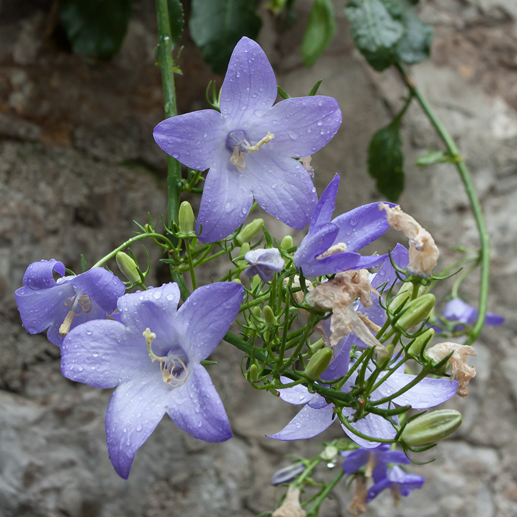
- Tell me if the purple flower with veins at 252,146 is wider than 2.9 inches.
A: No
B: Yes
- A
- width of the green seed pod at 431,427 (inches)?
- 0.3 inches
- What is the longest dimension of the green seed pod at 431,427 (inches)?
- 0.6 inches
- From end to end, how long is the dried papery petal at 416,240?
A: 0.7 inches
B: 1.2 inches
- A
- Camera-to-dried papery petal at 416,240 range?
A: 1.7 inches
B: 6.2 inches
C: 3.3 inches
D: 11.7 inches
- B
